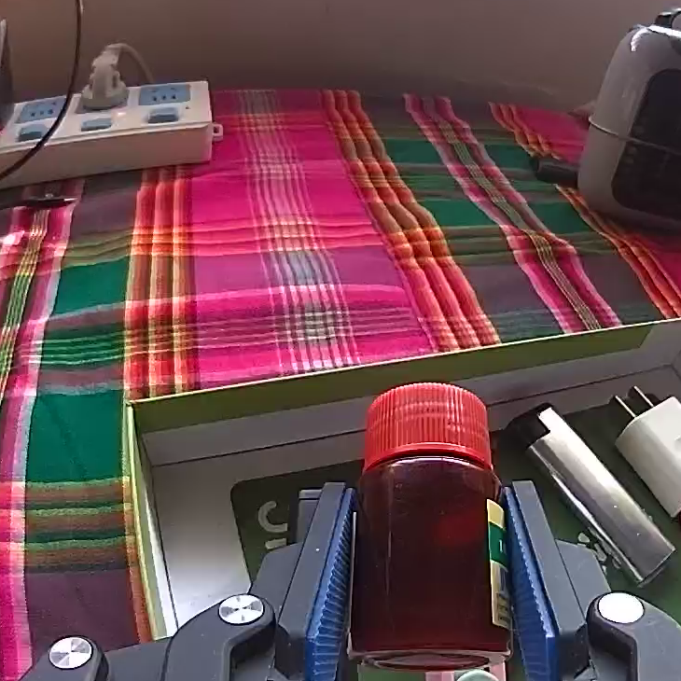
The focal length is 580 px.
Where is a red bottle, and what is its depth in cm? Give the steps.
Pixel: (429, 547)
Opposite edges: (356, 527), (488, 527)
Apparent span = 488 − 356 = 132 px
True span ≈ 2.5 cm
Distance = focal length × true span / apparent span = 580 × 2.5 / 132 = 11.0 cm
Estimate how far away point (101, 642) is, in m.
0.133
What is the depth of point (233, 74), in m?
0.426
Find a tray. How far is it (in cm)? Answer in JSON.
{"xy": [201, 436], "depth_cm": 17.2}
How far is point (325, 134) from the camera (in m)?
0.365
